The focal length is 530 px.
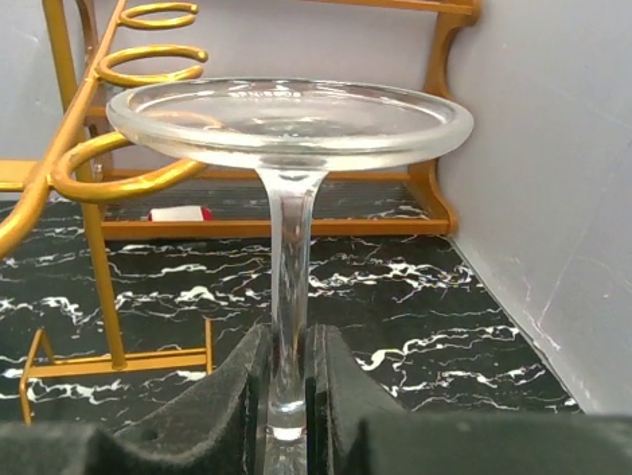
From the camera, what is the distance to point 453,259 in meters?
0.69

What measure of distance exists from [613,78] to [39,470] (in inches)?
22.10

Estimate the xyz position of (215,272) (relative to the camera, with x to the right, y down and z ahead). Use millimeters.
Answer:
(-120, 43, 637)

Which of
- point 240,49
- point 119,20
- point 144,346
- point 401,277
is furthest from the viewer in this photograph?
point 240,49

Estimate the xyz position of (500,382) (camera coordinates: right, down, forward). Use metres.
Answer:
(0.183, 0.143, 0.511)

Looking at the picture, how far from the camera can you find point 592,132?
51.2cm

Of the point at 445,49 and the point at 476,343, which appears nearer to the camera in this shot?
the point at 476,343

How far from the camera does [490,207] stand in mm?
679

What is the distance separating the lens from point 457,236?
2.413 feet

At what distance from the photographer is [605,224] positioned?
0.49 meters

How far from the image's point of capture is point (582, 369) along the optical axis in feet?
1.68

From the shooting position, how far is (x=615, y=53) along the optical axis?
0.48 metres

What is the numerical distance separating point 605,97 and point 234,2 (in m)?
0.48

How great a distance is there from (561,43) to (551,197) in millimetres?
156

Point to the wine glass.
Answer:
(291,121)

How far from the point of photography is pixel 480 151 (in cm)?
69.9

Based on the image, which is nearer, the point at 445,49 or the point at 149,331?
the point at 149,331

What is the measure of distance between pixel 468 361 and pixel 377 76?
0.47m
